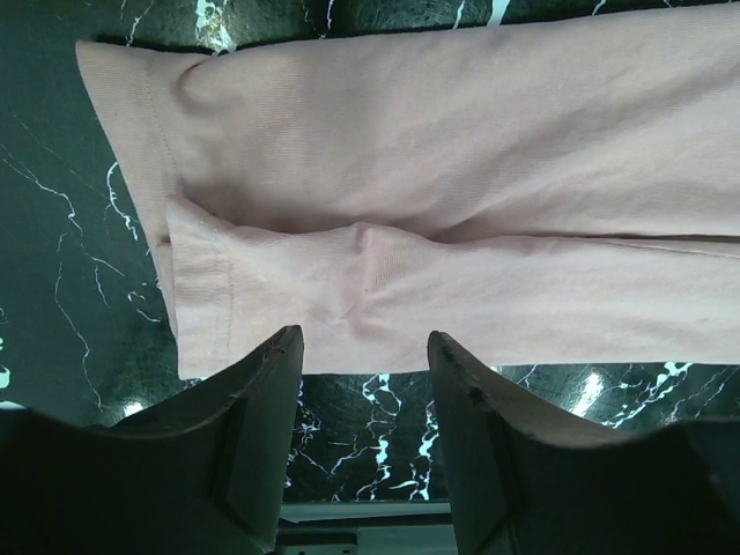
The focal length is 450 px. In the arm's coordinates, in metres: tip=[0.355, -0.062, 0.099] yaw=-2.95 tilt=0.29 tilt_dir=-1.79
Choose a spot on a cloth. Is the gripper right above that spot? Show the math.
Cloth: at (520, 190)
Where the gripper would land: (350, 244)
Offset right in the image ≈ 0.080 m
Offset up in the image ≈ 0.019 m
Image right, in the arm's axes = (cos(yaw), sin(yaw)) = (cos(-2.95), sin(-2.95)) = (-0.982, -0.190)
Image up, in the arm's axes = (-sin(yaw), cos(yaw)) = (0.190, -0.982)
Move = offset right × image right + offset up × image up = 0.080 × (-0.982, -0.190) + 0.019 × (0.190, -0.982) = (-0.075, -0.034) m
New position = tip + move = (0.355, -0.062) + (-0.075, -0.034) = (0.280, -0.096) m
Length of the move = √((-0.075)² + (-0.034)²) = 0.082 m
Lined up (within 0.02 m)? 0.082 ≥ 0.02, so no
